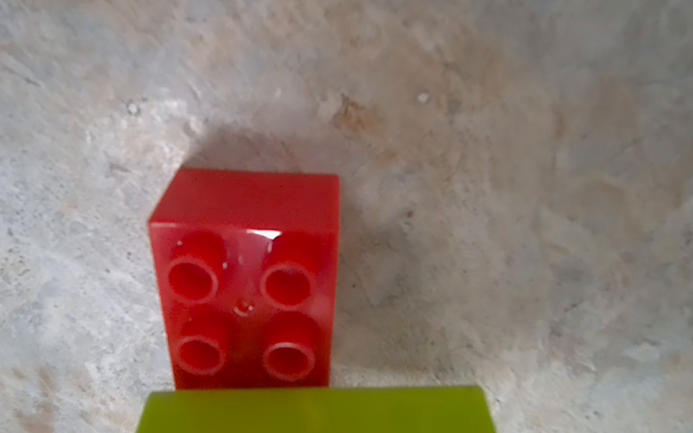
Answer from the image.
estimated depth of the point at 457,331: 4.6 inches
real distance the point at 350,76 to the point at 384,406: 2.2 inches
the point at 225,393 distance from viewpoint: 3.4 inches
range to the point at 350,76: 3.5 inches
shallower of the point at 385,26 and the point at 359,312: The point at 385,26
the point at 59,31 observed depth: 3.3 inches
the point at 385,26 distance from the point at 359,312: 2.3 inches
point-to-point distance the point at 59,31–the point at 225,393: 2.6 inches
